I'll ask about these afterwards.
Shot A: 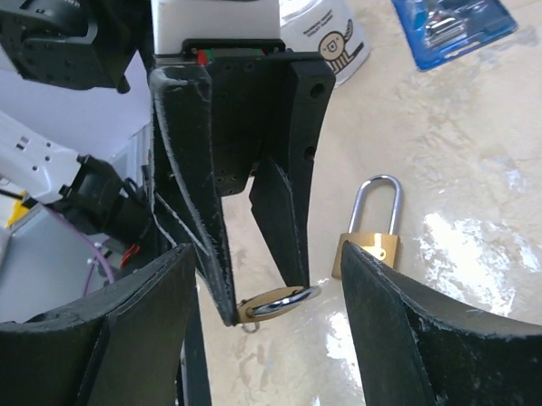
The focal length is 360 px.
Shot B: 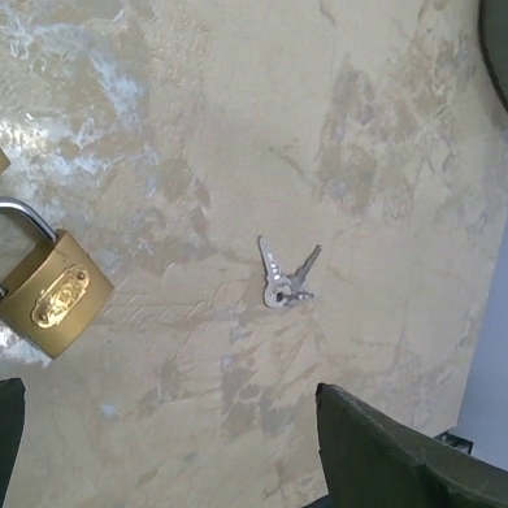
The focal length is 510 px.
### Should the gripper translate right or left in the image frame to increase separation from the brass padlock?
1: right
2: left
1

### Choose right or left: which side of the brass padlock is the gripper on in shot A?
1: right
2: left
2

